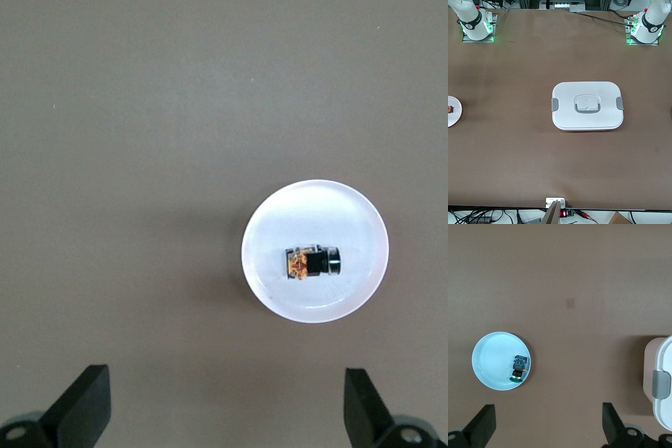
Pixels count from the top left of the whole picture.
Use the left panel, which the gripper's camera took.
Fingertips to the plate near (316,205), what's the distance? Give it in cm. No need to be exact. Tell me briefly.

The plate near (316,205) is located 37 cm from the end effector's fingertips.

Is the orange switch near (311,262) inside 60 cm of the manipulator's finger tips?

Yes

